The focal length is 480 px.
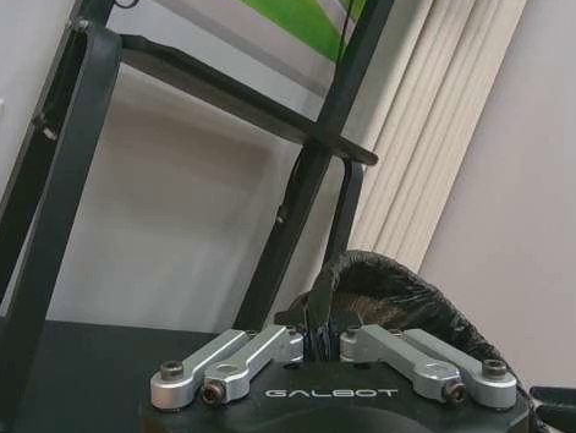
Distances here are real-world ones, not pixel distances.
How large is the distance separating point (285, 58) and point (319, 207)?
1.123 feet

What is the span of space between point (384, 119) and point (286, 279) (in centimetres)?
43.5

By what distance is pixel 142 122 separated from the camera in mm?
913

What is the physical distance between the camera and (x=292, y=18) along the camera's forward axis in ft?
3.376

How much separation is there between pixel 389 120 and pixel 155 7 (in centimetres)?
54.7

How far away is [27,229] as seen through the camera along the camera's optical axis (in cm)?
71.9

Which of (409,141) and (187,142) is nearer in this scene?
(187,142)

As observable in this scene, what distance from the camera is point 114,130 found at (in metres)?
0.887

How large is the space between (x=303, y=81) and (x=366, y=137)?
0.629ft

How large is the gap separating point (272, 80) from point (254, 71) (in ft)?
0.156

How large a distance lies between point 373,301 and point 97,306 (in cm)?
80.2

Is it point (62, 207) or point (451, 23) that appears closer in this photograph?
point (62, 207)

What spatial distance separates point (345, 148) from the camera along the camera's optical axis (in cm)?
84.9

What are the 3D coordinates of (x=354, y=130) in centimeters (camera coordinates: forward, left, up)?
(111.5, -15.3, 19.9)

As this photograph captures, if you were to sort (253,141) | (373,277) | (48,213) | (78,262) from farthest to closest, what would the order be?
(253,141) → (78,262) → (48,213) → (373,277)

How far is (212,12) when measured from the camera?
0.922m

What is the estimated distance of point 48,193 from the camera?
580 millimetres

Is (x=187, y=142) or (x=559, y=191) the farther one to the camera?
(x=559, y=191)

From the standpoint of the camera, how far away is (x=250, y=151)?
3.520ft

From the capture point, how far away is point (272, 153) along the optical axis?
110.8 cm

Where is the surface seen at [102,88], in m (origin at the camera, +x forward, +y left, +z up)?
(0.600, 0.232, 0.159)

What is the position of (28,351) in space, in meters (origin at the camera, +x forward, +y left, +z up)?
(0.583, 0.312, -0.163)

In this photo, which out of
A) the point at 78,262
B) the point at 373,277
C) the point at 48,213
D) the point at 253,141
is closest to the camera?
the point at 373,277
